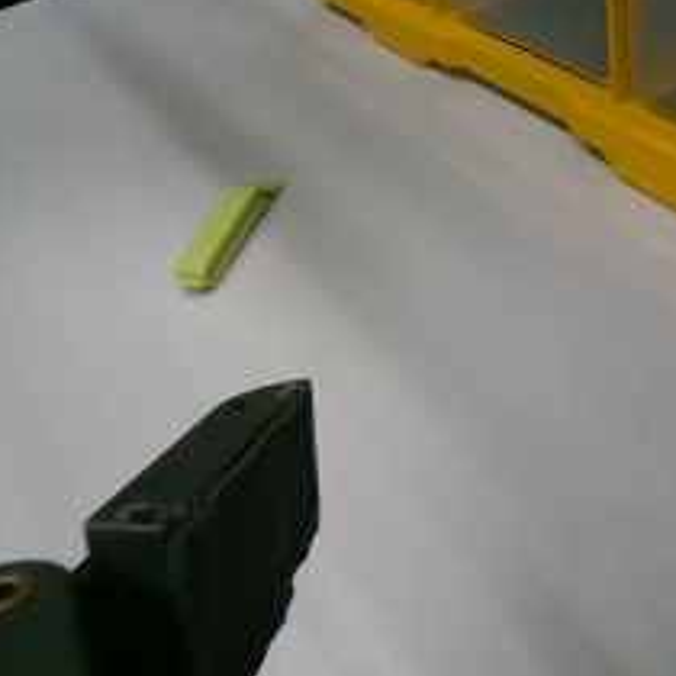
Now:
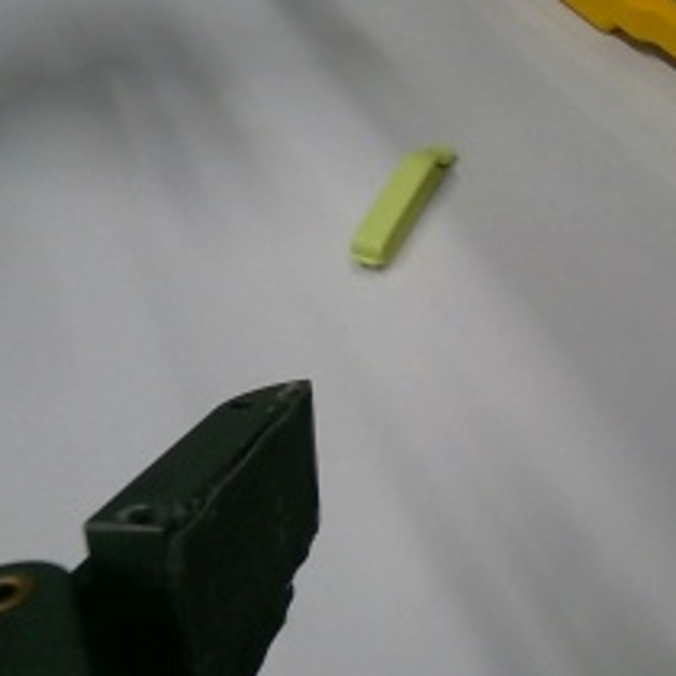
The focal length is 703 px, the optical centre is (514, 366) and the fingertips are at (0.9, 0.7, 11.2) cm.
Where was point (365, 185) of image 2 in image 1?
[188, 217]
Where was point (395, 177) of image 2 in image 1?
[218, 207]
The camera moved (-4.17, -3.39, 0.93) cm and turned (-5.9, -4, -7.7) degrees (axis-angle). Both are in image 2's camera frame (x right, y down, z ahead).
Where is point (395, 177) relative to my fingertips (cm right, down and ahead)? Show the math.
Match in image 1: (218, 207)
Lens distortion: small
Without the rotation = (218, 207) rotated by (5.9, 4, 7.7) degrees = (294, 98)
Shift in x = 294 − 395 = -101 px
Pixels from centre = 294 − 514 = -220 px
Depth = (focal length × move right − pixels from centre × move ahead) ÷ shift = (703 × (-4.17) − (-220) × 0.93) ÷ (-101) = (-2931.51 − (-204.6)) ÷ (-101) = -2726.91 ÷ (-101) = 27.0 cm
Right of the camera = (x − centre x) × depth ÷ focal length = (395 − 514) × 27.0 ÷ 703 = -4.6 cm
Down from the camera = (y − centre y) × depth ÷ focal length = (177 − 366) × 27.0 ÷ 703 = -7.3 cm
From the fingertips = (right, down, depth) − fingertips = (-4.6, -7.3, 27.0) − (0.9, 0.7, 11.2) = (-5.5, -8.0, 15.8) cm
If I closed now, would that point be between the fingertips? no
